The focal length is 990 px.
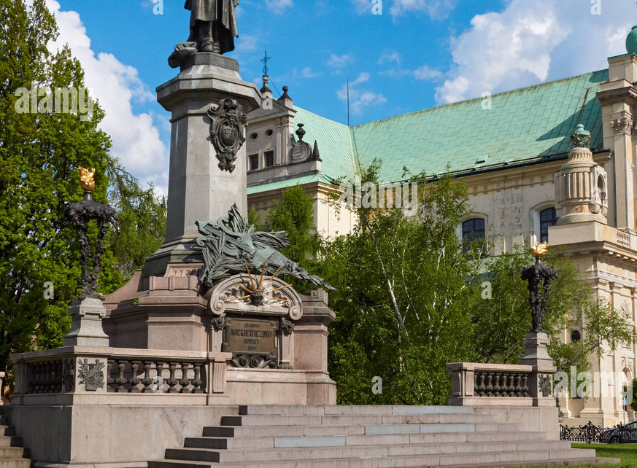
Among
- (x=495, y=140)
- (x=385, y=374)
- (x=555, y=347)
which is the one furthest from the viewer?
(x=495, y=140)

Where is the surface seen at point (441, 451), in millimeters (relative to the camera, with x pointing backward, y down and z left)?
(-18643, 4120, -2318)

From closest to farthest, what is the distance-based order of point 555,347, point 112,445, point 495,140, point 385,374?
point 112,445 → point 385,374 → point 555,347 → point 495,140

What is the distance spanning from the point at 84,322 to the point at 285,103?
54073 millimetres

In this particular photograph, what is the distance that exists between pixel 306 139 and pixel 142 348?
54.0 m

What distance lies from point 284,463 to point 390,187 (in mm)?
52000

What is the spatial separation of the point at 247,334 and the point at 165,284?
1.96m

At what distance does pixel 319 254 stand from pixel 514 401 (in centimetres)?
2360

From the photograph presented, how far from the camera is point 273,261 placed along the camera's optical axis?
20.9 m

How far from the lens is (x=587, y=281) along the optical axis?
183 ft

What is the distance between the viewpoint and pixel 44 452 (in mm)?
17405

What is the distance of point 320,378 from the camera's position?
20.9 m

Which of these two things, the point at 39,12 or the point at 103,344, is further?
the point at 39,12

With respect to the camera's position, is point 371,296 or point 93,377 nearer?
point 93,377

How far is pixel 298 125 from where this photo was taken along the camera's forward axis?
227ft

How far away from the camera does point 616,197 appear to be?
204ft

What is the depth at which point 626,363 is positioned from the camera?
189 feet

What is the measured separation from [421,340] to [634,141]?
3448cm

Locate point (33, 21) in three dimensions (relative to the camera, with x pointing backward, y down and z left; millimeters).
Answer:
(-39304, -8290, 11092)

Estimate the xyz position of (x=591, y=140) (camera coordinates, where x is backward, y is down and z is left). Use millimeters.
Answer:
(-64883, -6236, -18127)

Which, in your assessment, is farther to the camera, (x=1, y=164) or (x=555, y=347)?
(x=555, y=347)

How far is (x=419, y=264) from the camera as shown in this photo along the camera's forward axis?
36376 mm

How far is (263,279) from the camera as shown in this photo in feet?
67.7
